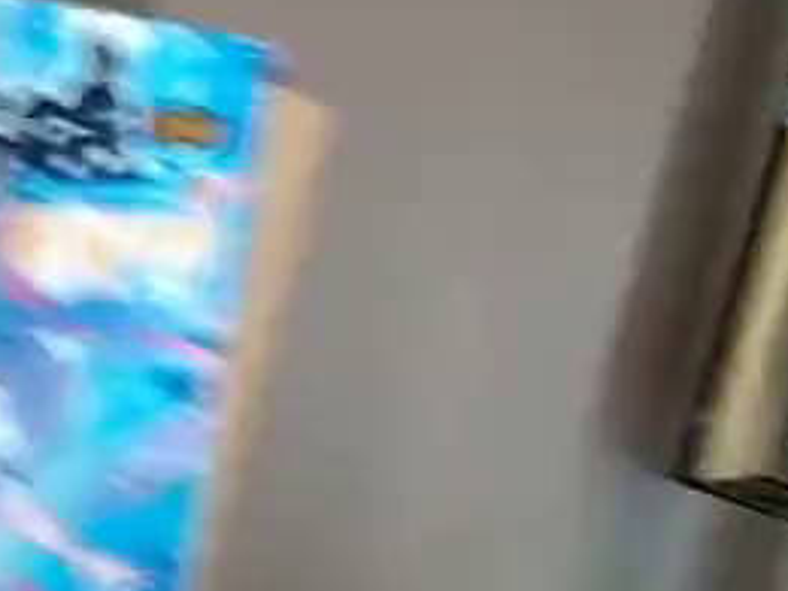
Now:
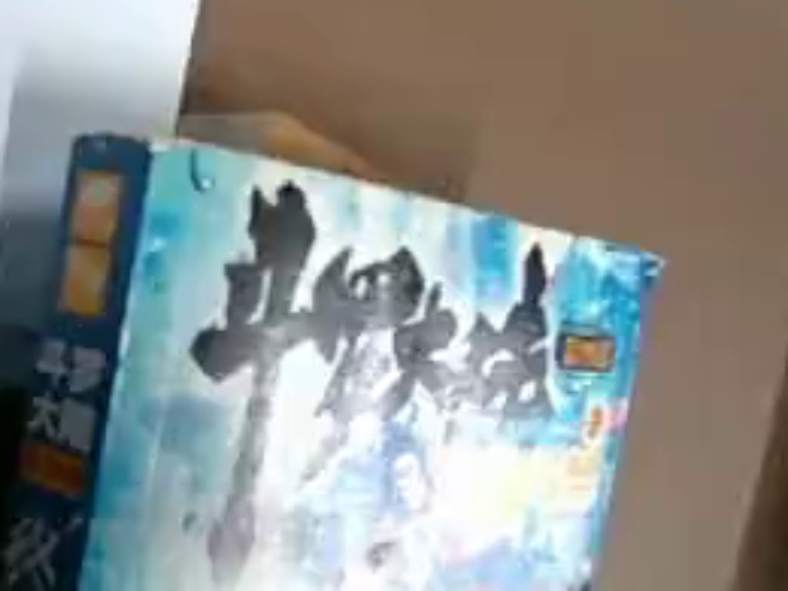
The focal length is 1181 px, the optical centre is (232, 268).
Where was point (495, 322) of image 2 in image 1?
[60, 99]
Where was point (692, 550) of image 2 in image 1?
[525, 348]
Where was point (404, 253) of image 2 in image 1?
out of view
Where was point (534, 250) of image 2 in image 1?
[95, 33]
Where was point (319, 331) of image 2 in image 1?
out of view
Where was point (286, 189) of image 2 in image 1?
out of view
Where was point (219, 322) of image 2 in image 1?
out of view
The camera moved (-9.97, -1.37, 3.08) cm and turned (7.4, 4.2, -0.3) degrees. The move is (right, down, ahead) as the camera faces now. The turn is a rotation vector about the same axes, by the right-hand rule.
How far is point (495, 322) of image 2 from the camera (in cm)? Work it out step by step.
Match in image 1: (60, 99)
Lens distortion: small
Corrected for the turn = (60, 99) rotated by (-7.4, -4.2, 0.3) degrees = (-27, 250)
Disparity in x = -27 − 495 = -522 px
Pixels from centre = -27 − 232 = -259 px
Depth = (focal length × move right − pixels from centre × move ahead) / disparity = (1181 × (-9.97) − (-259) × 3.08) / (-522) = (-11774.57 − (-797.72)) / (-522) = -10976.85 / (-522) = 21.0 cm
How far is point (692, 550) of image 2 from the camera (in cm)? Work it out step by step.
Match in image 1: (525, 348)
Lens distortion: small
Corrected for the turn = (525, 348) rotated by (-7.4, -4.2, 0.3) degrees = (438, 502)
Disparity in x = 438 − 692 = -254 px
Pixels from centre = 438 − 232 = 206 px
Depth = (focal length × move right − pixels from centre × move ahead) / disparity = (1181 × (-9.97) − 206 × 3.08) / (-254) = (-11774.57 − 634.48) / (-254) = -12409.05 / (-254) = 48.9 cm
